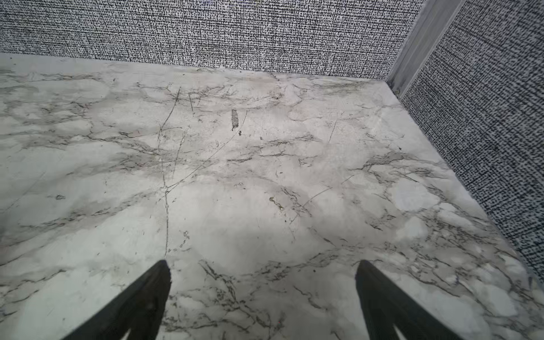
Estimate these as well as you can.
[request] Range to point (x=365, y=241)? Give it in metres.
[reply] Roughly 0.181 metres
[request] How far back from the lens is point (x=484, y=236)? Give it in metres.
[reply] Roughly 0.192 metres
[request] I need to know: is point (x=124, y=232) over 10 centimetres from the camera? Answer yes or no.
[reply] Yes
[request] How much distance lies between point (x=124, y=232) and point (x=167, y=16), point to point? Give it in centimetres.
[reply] Roughly 37.0 centimetres
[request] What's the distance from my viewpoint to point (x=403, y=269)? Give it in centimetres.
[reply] Roughly 16.8 centimetres
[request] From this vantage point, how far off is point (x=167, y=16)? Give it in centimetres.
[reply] Roughly 35.6 centimetres
